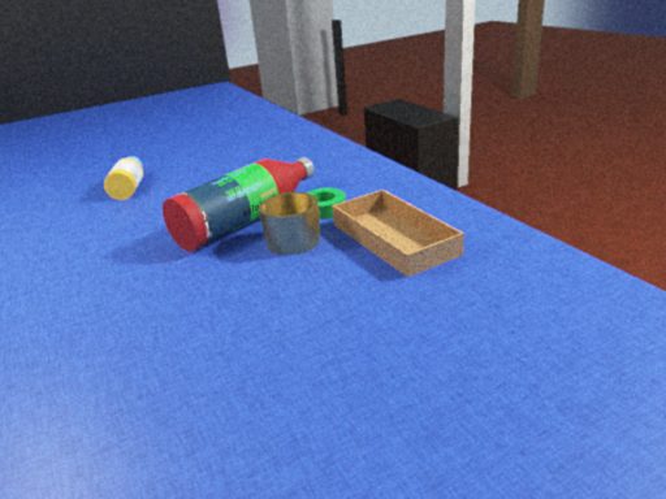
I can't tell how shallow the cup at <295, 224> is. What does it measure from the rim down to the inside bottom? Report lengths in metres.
~0.040 m.
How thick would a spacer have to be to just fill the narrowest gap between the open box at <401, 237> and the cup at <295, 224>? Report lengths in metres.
~0.026 m.
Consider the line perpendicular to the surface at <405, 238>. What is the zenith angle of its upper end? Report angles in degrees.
~0°.
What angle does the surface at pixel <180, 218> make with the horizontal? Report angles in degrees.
~90°.
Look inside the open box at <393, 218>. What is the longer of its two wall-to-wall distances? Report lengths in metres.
~0.148 m.
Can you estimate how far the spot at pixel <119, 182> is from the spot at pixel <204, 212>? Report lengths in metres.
~0.244 m.
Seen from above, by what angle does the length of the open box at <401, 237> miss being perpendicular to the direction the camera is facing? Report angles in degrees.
~60°.
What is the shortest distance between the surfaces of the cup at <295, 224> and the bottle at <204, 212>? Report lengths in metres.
~0.027 m.
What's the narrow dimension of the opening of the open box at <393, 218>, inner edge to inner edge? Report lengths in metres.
~0.070 m.
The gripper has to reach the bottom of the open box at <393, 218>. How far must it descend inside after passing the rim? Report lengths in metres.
~0.025 m.
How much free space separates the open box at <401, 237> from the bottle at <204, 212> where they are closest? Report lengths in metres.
~0.073 m.
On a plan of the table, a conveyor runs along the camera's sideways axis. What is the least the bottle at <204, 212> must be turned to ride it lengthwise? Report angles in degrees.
~48°.
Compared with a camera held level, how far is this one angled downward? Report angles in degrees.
~29°.
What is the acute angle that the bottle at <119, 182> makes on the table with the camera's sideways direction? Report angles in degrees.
~85°.
